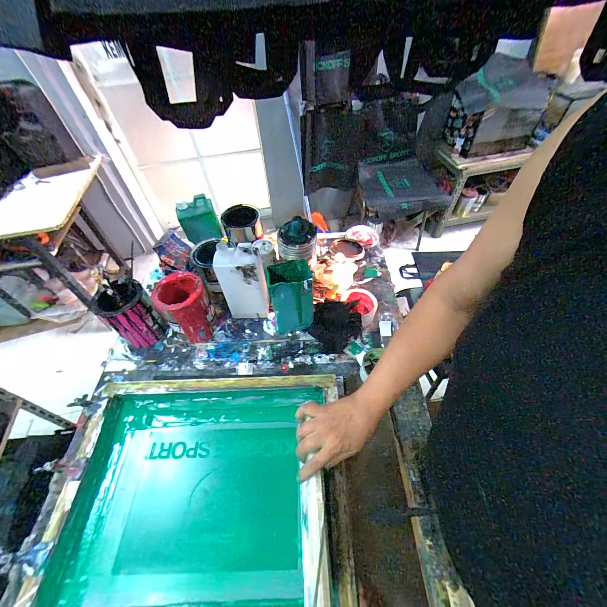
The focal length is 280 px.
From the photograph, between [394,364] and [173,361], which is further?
[173,361]

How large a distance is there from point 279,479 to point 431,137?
2123mm

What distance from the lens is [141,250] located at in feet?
6.99

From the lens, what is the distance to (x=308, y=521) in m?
0.43

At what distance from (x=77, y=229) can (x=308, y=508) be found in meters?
2.04

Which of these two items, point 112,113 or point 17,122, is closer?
point 17,122

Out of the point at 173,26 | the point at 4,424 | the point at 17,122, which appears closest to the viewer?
the point at 173,26

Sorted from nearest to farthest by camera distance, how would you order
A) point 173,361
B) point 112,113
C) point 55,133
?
point 173,361, point 55,133, point 112,113

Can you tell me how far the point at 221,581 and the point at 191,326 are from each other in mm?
454

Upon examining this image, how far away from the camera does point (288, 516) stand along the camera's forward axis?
1.660 feet

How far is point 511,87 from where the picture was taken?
5.706 feet

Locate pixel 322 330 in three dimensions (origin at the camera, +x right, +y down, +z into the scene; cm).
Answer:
(4.8, 6.7, 71.8)

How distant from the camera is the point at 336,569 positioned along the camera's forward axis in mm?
428

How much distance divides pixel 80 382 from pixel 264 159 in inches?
76.90

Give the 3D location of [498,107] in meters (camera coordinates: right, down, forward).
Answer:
(1.243, -1.251, 1.815)

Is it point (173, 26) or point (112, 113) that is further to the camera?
point (112, 113)

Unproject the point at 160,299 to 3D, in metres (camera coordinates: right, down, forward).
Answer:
(-0.307, -0.009, 0.609)

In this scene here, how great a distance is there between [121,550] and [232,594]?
211mm

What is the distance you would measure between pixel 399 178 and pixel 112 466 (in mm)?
2011

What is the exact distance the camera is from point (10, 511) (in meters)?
1.05

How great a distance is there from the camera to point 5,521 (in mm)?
1024

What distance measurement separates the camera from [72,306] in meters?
1.58

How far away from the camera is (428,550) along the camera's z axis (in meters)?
0.47
